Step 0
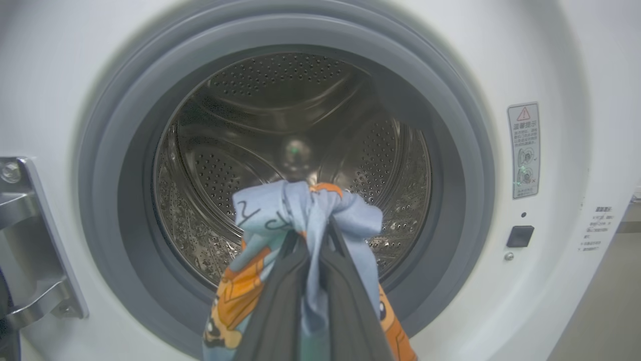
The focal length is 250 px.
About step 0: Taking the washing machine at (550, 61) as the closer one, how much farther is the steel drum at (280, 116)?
33.8 cm
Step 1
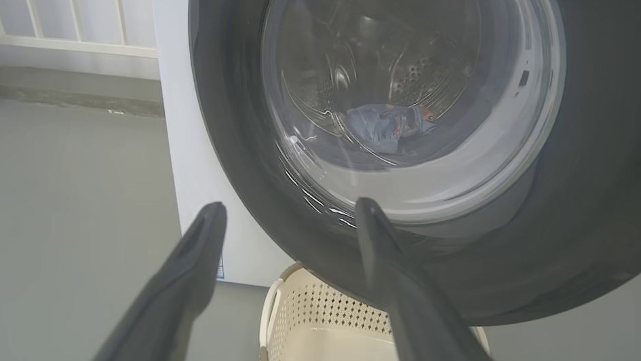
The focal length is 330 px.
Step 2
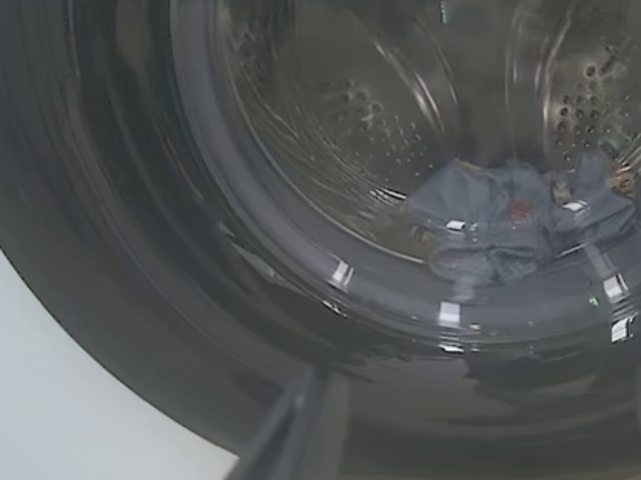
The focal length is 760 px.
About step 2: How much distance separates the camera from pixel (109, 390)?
46.4 cm
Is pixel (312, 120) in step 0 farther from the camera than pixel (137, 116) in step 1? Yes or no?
no
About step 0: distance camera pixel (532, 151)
19.3 cm
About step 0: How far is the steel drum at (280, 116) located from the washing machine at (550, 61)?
42.3 cm
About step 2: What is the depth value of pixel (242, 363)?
41.6 cm
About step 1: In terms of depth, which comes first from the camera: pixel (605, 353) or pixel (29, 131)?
pixel (605, 353)
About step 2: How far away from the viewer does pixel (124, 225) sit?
39.8 cm
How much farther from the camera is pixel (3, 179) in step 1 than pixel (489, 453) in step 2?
45.4 cm
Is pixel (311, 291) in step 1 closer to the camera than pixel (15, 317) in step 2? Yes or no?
no
